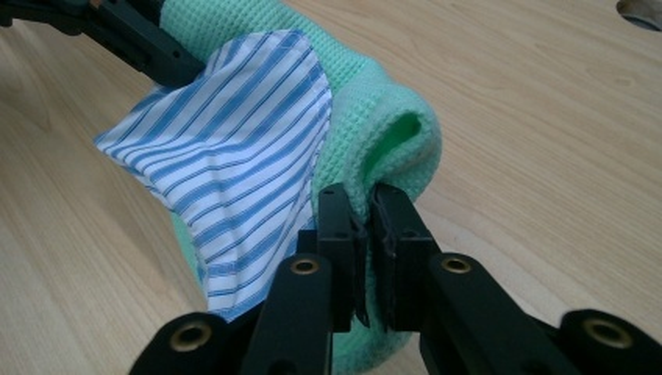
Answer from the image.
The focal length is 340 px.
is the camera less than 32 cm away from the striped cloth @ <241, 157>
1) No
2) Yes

2

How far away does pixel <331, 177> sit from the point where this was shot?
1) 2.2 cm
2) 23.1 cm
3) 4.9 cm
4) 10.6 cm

4

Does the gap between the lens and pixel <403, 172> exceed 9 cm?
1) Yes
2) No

1

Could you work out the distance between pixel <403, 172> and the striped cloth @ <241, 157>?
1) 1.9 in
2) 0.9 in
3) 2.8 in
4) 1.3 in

3

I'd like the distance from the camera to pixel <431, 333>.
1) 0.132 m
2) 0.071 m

2

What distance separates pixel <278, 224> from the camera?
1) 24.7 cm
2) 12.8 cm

2

